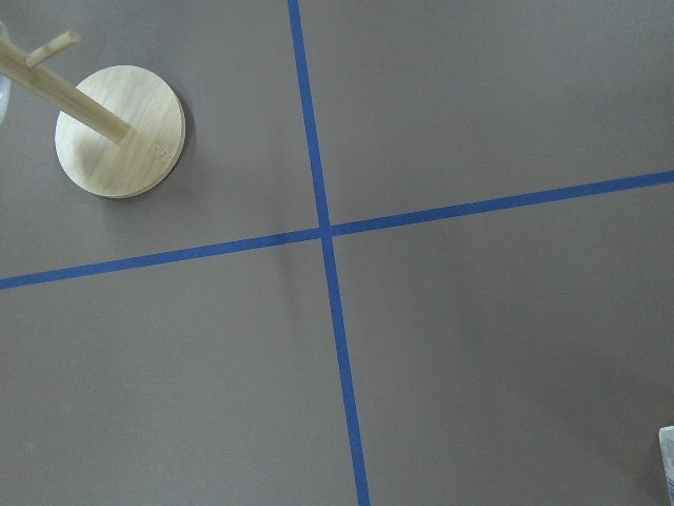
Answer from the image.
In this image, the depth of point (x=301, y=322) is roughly 43.9 centimeters.
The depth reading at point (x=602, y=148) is 42.4 centimeters.
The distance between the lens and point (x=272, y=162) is 45.6 centimeters.
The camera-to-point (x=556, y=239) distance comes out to 42.1 centimeters.
